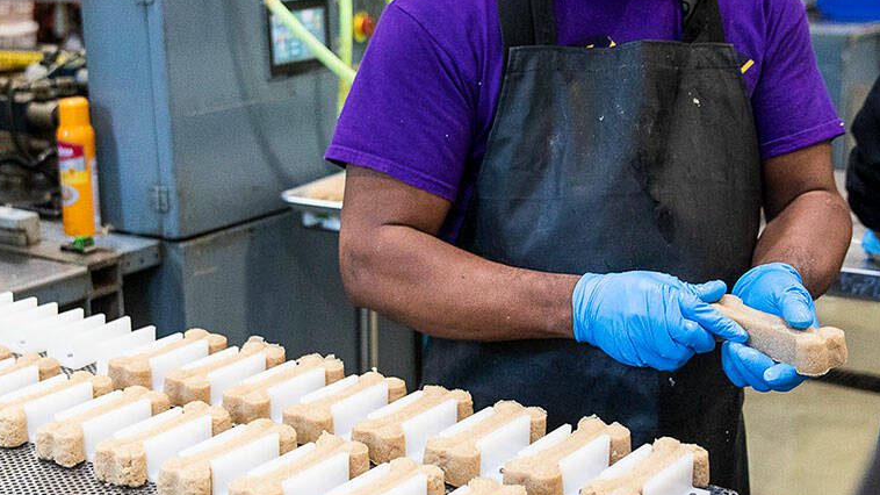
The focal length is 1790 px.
* **the surface at (418, 169) depth value:** 218 centimeters.
* **the purple sleeve located at (409, 108) depth value:** 219 centimeters.
* **the blue nitrile glove located at (650, 317) depth value:** 200 centimeters.
